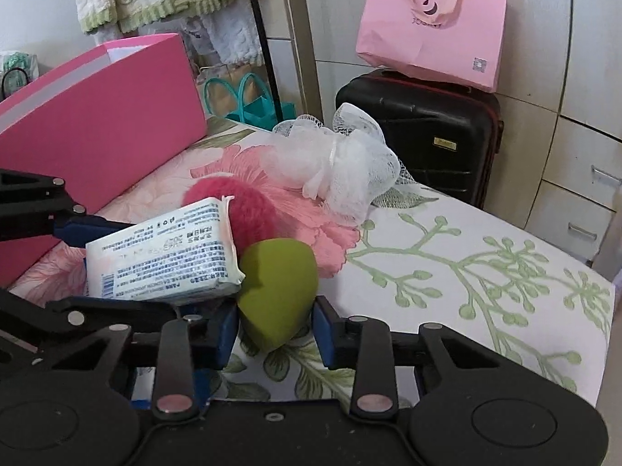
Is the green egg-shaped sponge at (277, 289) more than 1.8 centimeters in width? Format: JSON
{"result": true}
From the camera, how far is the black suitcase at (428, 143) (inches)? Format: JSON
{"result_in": 23.9}
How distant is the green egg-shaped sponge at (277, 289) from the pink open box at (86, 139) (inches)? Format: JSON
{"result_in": 8.3}
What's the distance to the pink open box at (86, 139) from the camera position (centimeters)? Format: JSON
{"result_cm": 23.8}
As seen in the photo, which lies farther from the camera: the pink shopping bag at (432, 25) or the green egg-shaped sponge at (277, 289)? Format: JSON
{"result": "pink shopping bag"}
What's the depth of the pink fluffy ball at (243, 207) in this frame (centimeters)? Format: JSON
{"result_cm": 18.2}
